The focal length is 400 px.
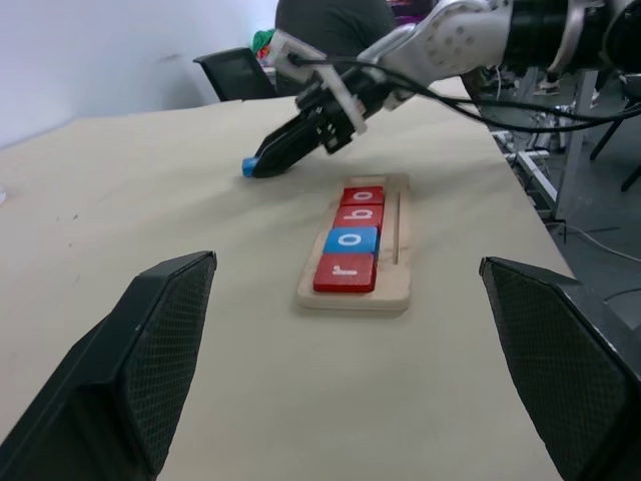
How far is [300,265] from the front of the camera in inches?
10.30

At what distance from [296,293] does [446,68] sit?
0.740 feet

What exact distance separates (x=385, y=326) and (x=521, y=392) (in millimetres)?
119

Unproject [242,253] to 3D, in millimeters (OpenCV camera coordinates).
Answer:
(-55, 7, 279)

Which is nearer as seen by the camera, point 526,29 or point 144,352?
point 144,352

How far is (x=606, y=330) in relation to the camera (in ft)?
0.207

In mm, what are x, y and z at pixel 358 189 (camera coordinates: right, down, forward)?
(30, -43, 314)

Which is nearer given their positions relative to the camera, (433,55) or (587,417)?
(587,417)

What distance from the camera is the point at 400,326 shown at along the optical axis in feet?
0.660

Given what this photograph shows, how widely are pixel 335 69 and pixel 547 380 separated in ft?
1.008

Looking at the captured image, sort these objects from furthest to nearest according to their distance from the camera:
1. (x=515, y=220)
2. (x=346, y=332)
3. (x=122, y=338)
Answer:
(x=515, y=220) → (x=346, y=332) → (x=122, y=338)

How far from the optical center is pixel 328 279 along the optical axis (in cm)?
21.2

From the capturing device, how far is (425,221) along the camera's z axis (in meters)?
0.280

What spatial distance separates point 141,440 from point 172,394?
0.012m

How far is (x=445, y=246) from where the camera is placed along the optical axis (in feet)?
0.825

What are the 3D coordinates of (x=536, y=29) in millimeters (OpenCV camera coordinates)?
(161, -160, 290)

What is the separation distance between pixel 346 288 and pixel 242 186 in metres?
0.215

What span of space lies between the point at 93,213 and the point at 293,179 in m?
0.201

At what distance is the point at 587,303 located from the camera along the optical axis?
0.228ft

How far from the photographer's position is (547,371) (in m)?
0.074

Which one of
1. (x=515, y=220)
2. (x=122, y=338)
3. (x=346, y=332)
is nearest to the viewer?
(x=122, y=338)

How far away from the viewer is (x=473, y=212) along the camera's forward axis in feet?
0.925
